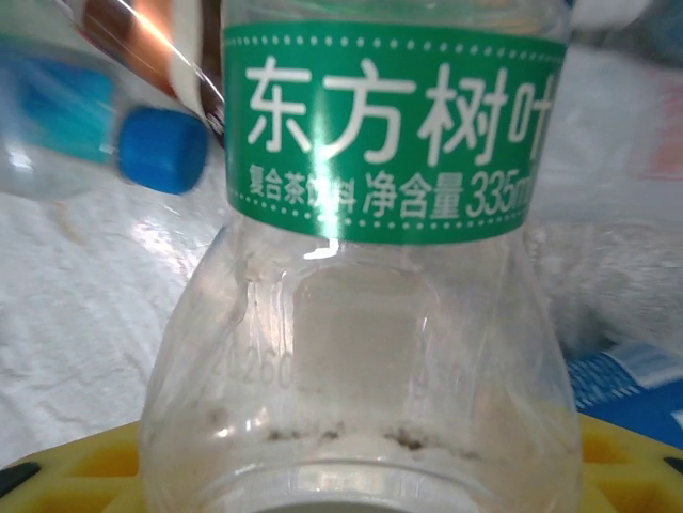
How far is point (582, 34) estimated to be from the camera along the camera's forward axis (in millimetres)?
132

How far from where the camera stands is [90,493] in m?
0.058

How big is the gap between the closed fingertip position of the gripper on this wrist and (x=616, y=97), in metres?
0.109

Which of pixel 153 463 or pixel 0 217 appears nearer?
pixel 153 463

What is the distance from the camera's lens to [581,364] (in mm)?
168

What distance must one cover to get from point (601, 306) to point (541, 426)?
0.141 meters

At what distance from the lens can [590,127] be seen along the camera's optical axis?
0.113m

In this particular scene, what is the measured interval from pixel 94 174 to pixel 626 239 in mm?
237

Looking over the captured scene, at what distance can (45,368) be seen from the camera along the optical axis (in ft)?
0.721

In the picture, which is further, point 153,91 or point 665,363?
point 153,91

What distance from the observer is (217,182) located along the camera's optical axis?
0.187 meters

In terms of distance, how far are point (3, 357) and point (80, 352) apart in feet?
0.147

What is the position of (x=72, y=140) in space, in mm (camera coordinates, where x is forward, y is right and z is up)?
(164, -108, 46)

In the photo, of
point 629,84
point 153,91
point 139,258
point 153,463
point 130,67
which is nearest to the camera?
point 153,463

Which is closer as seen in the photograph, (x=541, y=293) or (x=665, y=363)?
(x=665, y=363)

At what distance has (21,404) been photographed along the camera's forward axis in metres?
0.227

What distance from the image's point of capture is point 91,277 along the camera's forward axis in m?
0.205

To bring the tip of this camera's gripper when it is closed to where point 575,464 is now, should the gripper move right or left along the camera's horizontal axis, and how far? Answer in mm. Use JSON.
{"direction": "right", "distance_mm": 34}

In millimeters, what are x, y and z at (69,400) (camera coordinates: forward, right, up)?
(223, -148, -78)

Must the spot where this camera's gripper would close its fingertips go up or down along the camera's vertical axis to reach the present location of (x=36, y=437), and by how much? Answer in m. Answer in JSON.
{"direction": "down", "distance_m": 0.066}

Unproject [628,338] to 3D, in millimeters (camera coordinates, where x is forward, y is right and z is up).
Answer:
(189, 131, -37)

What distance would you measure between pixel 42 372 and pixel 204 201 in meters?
0.134

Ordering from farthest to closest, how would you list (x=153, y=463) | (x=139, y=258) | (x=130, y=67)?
1. (x=139, y=258)
2. (x=130, y=67)
3. (x=153, y=463)

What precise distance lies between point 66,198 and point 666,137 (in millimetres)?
235

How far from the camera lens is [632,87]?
0.113m

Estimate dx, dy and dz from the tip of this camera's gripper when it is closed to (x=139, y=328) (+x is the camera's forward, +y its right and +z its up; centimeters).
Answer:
(11.6, -10.4, -0.1)

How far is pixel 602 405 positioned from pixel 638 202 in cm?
7.4
